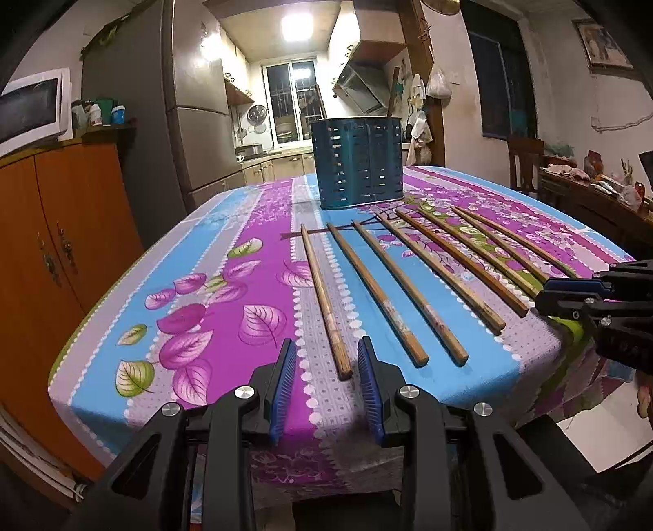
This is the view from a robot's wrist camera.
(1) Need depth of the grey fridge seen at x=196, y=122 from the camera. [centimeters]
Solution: Approximately 78.9 centimeters.
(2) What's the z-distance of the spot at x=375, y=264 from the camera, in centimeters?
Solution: Approximately 22.0 centimeters.
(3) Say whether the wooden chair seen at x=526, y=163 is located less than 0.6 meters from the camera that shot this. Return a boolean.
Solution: False
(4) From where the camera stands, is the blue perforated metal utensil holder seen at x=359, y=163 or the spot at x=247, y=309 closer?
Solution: The spot at x=247, y=309.
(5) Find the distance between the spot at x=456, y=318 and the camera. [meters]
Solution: Approximately 0.147 meters.
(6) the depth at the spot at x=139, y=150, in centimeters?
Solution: Approximately 70.2 centimeters.
